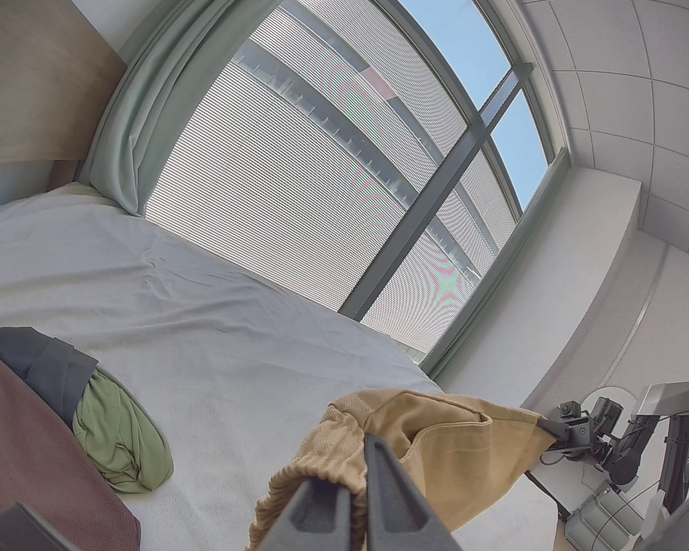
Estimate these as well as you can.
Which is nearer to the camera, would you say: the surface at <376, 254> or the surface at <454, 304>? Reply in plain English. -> That would be the surface at <376, 254>.
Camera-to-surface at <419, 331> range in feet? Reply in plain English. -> Approximately 6.2 ft.
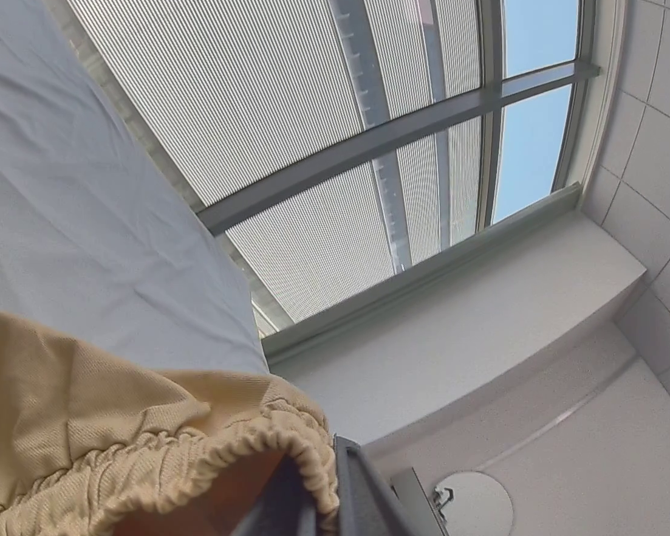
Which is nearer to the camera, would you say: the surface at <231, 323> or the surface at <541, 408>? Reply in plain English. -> That would be the surface at <231, 323>.
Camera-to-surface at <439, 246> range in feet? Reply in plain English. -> Approximately 7.1 ft.
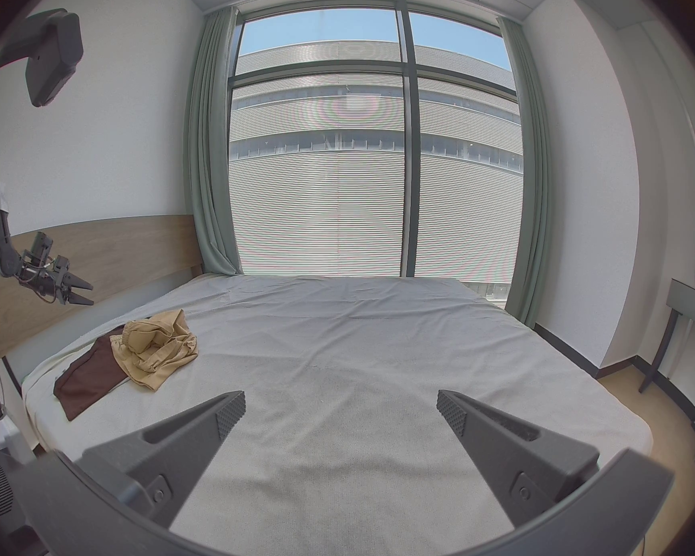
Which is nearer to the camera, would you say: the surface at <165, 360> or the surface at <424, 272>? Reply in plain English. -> That would be the surface at <165, 360>.
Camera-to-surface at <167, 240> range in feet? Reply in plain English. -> Approximately 3.6 ft.
